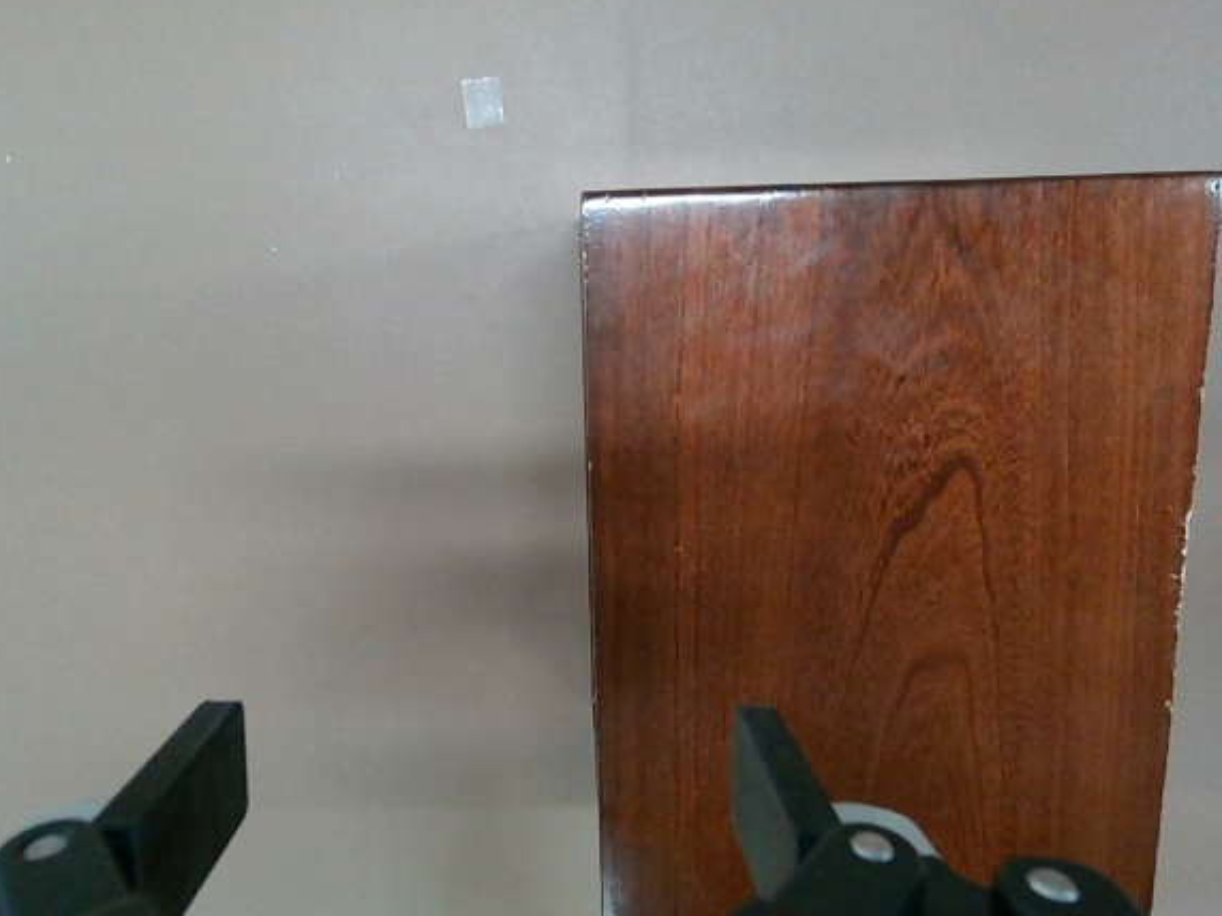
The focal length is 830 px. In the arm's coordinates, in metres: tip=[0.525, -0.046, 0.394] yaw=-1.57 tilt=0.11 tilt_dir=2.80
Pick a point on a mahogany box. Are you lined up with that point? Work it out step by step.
Mahogany box: pixel (902, 531)
Where the gripper would land: (551, 387)
Offset right in the picture ~ 0.157 m
Offset up in the picture ~ -0.030 m
Picture right, in the arm's axes = (cos(yaw), sin(yaw)) = (cos(-1.57), sin(-1.57)) = (0.001, -1.000)
Picture up, in the arm's axes = (-sin(yaw), cos(yaw)) = (1.000, 0.001)
Move = offset right * picture right + offset up * picture up = 0.157 * (0.001, -1.000) + (-0.030) * (1.000, 0.001) = (-0.030, -0.157) m
Goal = tip + move = (0.525, -0.046) + (-0.030, -0.157) = (0.495, -0.203) m
Length of the move = sqrt((-0.030)**2 + (-0.157)**2) = 0.160 m
Lined up (within 0.02 m)? 0.160 >= 0.02, so no
